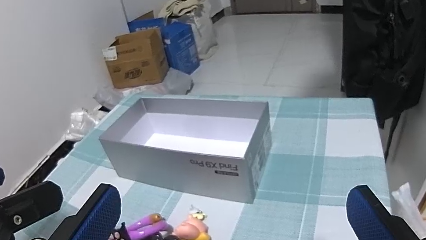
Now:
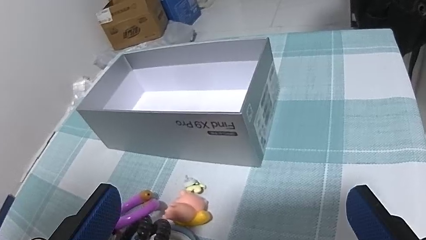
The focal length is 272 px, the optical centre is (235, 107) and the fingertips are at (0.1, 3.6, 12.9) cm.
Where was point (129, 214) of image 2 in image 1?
[140, 230]
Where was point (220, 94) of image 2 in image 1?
[224, 142]
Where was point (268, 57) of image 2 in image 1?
[266, 117]
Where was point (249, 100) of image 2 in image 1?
[250, 150]
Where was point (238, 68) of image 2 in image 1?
[241, 123]
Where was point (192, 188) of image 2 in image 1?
[196, 215]
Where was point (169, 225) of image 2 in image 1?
out of view
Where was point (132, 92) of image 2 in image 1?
[144, 130]
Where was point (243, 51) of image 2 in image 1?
[246, 110]
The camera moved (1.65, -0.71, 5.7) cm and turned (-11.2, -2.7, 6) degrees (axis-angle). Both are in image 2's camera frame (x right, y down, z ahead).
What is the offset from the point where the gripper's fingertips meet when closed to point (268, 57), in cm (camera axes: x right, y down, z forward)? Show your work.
In image 1: (266, 117)
Lens distortion: too large to triangulate
Estimated depth ~ 23.8 cm
Right of the camera = (x - centre x) * depth / focal length = (268 - 235) * 23.8 / 272 = 2.9 cm
Down from the camera = (y - centre y) * depth / focal length = (57 - 107) * 23.8 / 272 = -4.4 cm
Offset = (right, down, depth) - fingertips = (2.9, -4.4, 23.8) - (0.1, 3.6, 12.9) = (2.8, -8.0, 10.9) cm
Between the fingers? no
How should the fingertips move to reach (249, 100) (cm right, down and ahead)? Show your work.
In image 1: (250, 150)
Lens distortion: small
With the camera's turn undone = (250, 150) rotated by (11.2, 2.7, -6) degrees = (264, 94)
Parallax in x = 264 - 249 = 15 px
Pixels from centre = 264 - 235 = 29 px
Depth = (focal length * move right - pixels from centre * move ahead) / parallax = (272 * 1.65 - 29 * 5.7) / 15 = (448.8 - 165.3) / 15 = 283.5 / 15 = 18.9 cm
Right of the camera = (x - centre x) * depth / focal length = (249 - 235) * 18.9 / 272 = 1.0 cm
Down from the camera = (y - centre y) * depth / focal length = (100 - 107) * 18.9 / 272 = -0.5 cm
Offset = (right, down, depth) - fingertips = (1.0, -0.5, 18.9) - (0.1, 3.6, 12.9) = (0.9, -4.1, 6.0) cm
Between the fingers? no
